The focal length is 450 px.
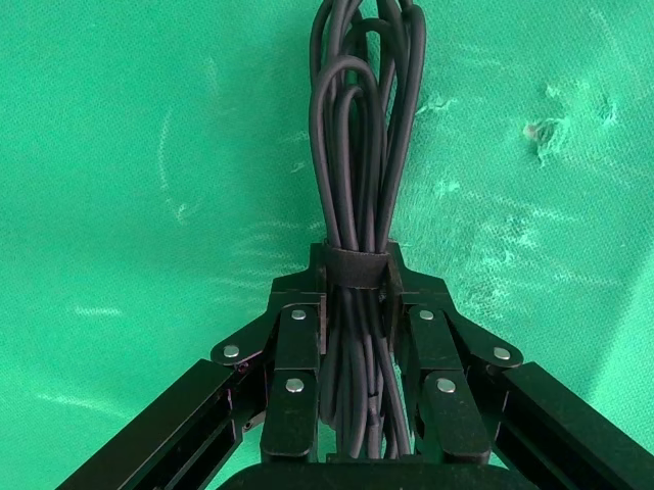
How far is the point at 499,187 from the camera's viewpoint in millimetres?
162

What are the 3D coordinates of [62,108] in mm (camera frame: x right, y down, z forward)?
(-101, -52, 169)

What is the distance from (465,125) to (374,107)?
0.041 m

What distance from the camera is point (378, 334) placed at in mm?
146

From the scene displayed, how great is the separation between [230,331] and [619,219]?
154 millimetres

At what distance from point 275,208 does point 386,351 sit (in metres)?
0.067

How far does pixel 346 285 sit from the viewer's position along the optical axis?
0.480ft

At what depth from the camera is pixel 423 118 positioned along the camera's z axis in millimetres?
159

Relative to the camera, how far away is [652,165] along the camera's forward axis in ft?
0.513

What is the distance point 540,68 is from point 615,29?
0.089 feet

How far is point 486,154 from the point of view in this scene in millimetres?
160

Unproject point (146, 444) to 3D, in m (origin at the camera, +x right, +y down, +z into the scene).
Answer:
(-0.034, 0.037, 0.082)

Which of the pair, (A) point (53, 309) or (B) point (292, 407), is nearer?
(B) point (292, 407)

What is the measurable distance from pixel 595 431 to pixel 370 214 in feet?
0.275

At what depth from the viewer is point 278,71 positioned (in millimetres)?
161

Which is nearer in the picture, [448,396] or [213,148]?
[448,396]

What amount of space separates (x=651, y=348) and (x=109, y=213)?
0.217 meters

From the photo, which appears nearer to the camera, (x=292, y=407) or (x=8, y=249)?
(x=292, y=407)

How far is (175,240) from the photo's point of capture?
175 millimetres

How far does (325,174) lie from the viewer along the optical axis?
0.140 meters

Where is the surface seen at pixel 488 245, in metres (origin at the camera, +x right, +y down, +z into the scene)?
(0.061, 0.000, 0.166)
